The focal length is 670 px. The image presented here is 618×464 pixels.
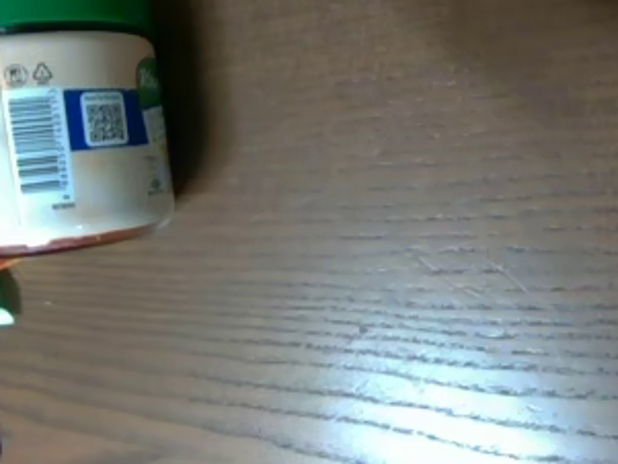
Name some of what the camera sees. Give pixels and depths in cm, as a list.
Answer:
- jar [42,95]: 17.8 cm

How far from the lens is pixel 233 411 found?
9.56 inches

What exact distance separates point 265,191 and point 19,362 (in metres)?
0.136

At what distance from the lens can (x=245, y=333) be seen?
0.771ft

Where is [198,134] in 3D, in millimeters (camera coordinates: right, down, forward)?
(-38, -34, 228)

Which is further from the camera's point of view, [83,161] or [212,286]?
[212,286]

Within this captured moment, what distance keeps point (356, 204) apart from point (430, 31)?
0.057m

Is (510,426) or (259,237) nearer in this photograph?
(510,426)

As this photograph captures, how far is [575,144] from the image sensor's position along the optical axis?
184mm

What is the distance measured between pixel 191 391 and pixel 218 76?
0.374 feet

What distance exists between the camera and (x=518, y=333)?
0.200 metres

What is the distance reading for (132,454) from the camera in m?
0.264

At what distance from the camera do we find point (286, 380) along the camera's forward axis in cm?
23.2

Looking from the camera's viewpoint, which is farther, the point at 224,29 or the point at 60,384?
the point at 60,384

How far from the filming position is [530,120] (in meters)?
0.187

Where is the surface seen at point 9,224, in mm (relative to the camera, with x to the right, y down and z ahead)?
(-81, -2, 181)

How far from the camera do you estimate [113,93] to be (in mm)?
187
